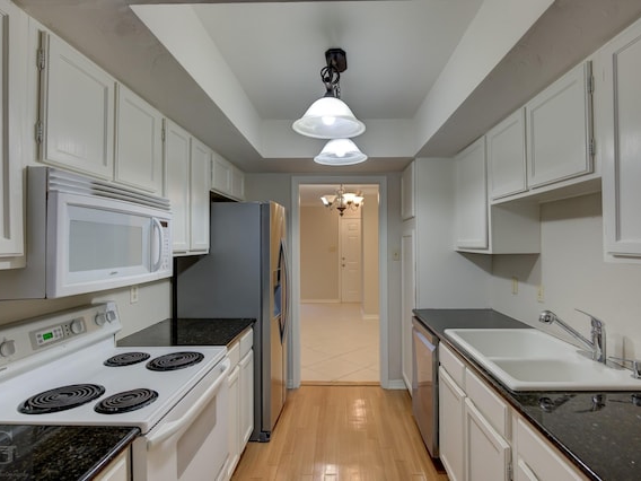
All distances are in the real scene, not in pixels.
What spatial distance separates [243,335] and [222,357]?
455 mm

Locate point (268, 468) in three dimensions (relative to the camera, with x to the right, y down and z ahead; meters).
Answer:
(-0.34, 1.49, 2.23)

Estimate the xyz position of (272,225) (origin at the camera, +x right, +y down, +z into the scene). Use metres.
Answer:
(-0.36, -0.12, 2.59)

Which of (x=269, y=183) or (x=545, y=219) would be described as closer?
(x=545, y=219)

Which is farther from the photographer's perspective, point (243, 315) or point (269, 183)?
point (269, 183)

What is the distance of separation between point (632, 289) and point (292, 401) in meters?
2.67

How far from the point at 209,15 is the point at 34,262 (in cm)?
129

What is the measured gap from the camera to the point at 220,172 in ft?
9.15

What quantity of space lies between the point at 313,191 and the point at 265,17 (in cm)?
483

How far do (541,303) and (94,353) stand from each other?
2483 mm

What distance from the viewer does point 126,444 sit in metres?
1.00

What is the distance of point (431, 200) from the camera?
9.27 ft

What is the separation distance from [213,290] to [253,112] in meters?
1.39

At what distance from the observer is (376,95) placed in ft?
8.00

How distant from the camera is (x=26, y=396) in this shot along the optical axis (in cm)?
125

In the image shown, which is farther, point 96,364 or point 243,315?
point 243,315

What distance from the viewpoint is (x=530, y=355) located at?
6.31 feet

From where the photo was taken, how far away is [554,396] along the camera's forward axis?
1183mm

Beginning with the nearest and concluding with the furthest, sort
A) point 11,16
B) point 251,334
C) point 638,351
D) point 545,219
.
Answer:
1. point 11,16
2. point 638,351
3. point 545,219
4. point 251,334

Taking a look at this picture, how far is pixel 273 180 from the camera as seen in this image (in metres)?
3.51

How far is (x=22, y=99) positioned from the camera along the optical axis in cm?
104

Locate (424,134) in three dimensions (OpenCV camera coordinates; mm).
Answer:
(772, -779, 2475)

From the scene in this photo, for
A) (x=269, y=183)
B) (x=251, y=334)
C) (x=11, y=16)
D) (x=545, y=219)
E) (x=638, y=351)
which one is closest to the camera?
(x=11, y=16)
